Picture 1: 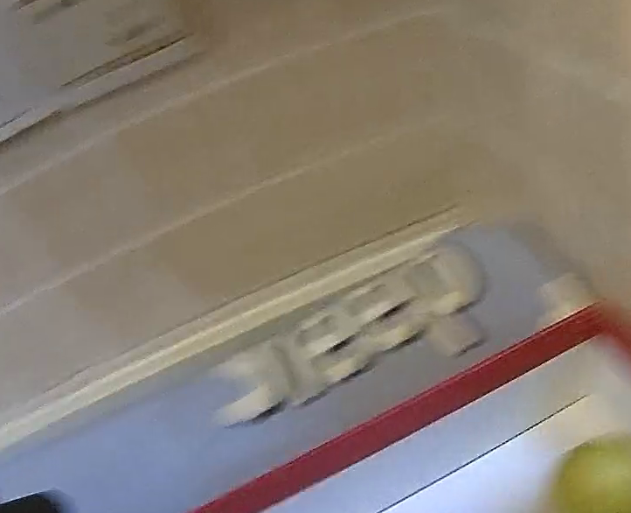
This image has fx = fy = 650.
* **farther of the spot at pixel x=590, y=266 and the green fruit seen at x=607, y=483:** spot at pixel x=590, y=266
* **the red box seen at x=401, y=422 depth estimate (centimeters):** 25.7
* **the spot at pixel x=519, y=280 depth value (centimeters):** 35.4
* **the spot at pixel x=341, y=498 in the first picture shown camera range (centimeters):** 26.2
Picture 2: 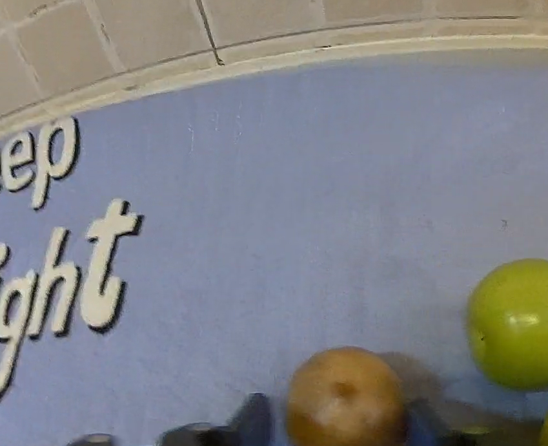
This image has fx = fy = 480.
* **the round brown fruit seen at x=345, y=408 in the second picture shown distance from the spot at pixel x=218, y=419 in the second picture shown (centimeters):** 7.3
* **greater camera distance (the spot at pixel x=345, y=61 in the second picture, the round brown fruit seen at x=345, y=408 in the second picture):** spot at pixel x=345, y=61 in the second picture
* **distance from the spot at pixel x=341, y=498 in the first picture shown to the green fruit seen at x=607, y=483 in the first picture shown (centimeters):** 11.1
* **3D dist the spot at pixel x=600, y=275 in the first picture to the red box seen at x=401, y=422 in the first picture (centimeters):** 13.2
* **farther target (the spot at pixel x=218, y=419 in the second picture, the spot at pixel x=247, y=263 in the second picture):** spot at pixel x=247, y=263 in the second picture
